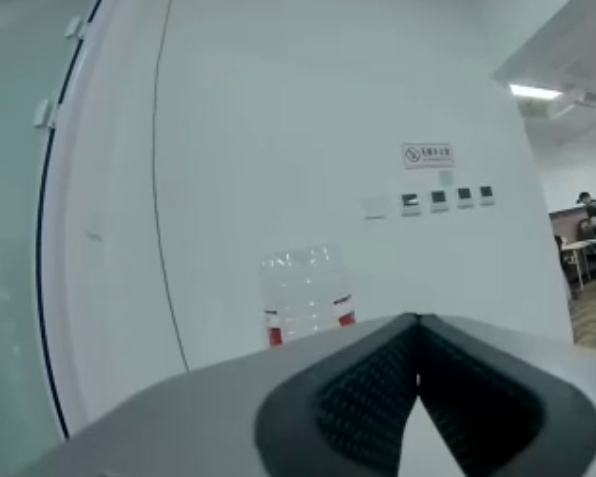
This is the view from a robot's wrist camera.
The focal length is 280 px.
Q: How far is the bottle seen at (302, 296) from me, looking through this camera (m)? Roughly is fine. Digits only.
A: 0.75
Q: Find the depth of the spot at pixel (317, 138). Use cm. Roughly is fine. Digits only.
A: 109
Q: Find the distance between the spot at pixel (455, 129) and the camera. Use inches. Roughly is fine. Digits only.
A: 44
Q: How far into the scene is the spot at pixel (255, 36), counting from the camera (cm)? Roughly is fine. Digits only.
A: 113
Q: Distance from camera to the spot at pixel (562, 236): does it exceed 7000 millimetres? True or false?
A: False.
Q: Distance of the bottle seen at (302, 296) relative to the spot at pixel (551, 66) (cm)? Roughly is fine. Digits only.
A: 426
